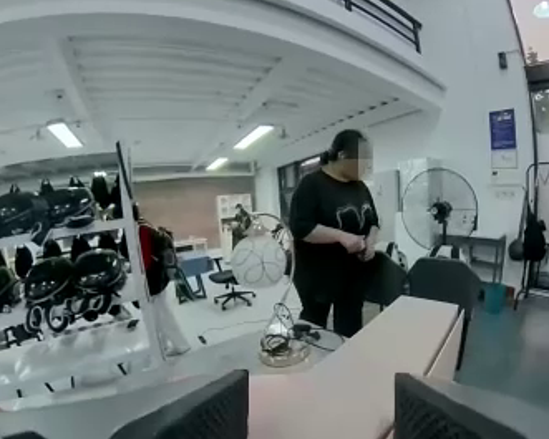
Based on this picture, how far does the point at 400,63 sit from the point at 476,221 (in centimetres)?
197.8

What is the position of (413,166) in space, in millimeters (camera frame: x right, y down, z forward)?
(1701, -703, 2801)

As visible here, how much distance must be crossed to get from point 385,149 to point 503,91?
180.3 cm

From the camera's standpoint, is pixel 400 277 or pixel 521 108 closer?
pixel 400 277

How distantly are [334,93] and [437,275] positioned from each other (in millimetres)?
2784

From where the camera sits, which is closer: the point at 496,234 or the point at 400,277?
the point at 400,277

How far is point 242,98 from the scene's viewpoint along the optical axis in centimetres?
320.5

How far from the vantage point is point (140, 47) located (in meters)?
1.90

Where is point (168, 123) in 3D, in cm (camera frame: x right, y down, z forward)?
(-163.7, -147.3, 373.8)

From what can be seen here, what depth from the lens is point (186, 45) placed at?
201.1 centimetres

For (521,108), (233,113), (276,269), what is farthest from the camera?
(233,113)

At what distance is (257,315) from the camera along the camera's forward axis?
324.3cm

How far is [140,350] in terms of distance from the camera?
1.38m

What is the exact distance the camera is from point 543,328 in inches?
52.00

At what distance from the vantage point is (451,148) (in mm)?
2600

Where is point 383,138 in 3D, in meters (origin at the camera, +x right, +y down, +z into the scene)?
(1.620, -1.278, 3.527)

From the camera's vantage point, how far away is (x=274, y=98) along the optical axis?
128.36 inches

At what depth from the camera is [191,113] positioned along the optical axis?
3.53 metres

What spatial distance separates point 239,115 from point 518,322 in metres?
4.07

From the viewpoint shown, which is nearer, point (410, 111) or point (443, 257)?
point (443, 257)

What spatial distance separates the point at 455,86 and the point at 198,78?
3.02 metres

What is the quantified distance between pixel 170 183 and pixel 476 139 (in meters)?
6.03

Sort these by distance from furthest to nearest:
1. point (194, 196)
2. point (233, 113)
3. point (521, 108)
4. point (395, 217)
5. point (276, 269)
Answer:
1. point (194, 196)
2. point (233, 113)
3. point (395, 217)
4. point (521, 108)
5. point (276, 269)
